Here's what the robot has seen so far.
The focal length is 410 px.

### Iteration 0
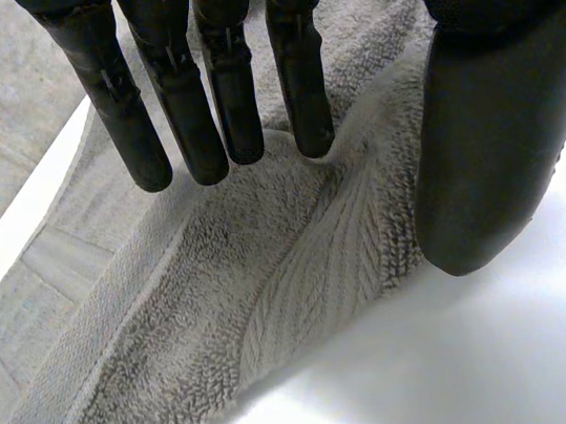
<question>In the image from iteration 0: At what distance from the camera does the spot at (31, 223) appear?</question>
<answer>46.4 cm</answer>

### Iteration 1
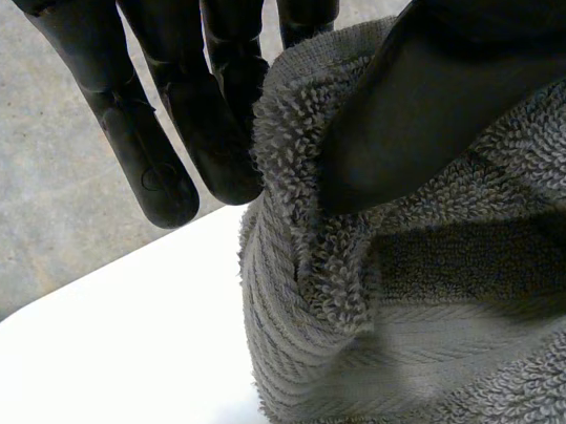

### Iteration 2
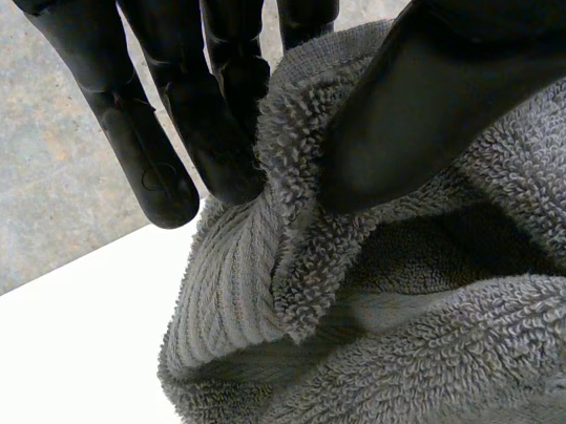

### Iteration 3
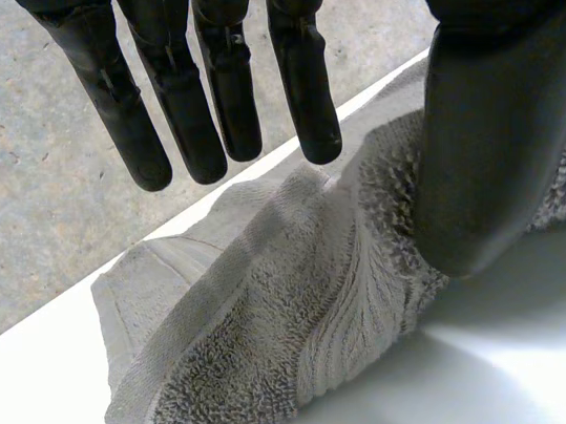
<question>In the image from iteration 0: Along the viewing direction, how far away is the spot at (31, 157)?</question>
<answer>56.3 cm</answer>
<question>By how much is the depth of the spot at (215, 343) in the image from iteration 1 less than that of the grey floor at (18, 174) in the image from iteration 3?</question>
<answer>11.7 cm</answer>
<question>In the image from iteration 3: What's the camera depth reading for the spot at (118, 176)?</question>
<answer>54.9 cm</answer>
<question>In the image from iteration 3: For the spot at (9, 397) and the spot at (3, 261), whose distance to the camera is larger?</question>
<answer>the spot at (3, 261)</answer>
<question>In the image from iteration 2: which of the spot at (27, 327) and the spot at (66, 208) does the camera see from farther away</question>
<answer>the spot at (66, 208)</answer>
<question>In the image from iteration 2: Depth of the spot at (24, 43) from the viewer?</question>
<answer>52.8 cm</answer>
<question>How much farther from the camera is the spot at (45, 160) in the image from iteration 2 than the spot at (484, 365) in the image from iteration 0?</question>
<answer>43.4 cm</answer>
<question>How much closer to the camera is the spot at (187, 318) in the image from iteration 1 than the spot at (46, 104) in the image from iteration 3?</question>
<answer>8.1 cm</answer>
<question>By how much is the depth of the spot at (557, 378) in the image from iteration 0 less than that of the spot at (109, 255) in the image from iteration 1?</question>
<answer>48.4 cm</answer>
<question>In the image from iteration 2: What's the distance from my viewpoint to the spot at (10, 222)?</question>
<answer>55.7 cm</answer>
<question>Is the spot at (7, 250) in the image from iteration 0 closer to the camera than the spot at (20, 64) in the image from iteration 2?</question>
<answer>yep</answer>
